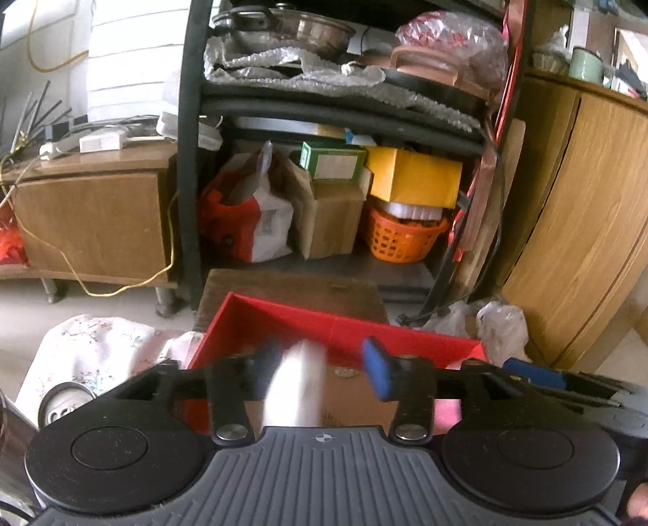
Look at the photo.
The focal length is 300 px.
> Find a yellow box. Give the pixel, then the depth in cm.
(417, 174), 58.4 cm
> Give the pixel coordinates of a cardboard box.
(328, 219)
> How far is the black shelf rack located at (186, 162) from me, looking through this camera (cm)?
44.3 cm
> farther from camera: the spot at (345, 389) or the spot at (529, 482)?
the spot at (345, 389)
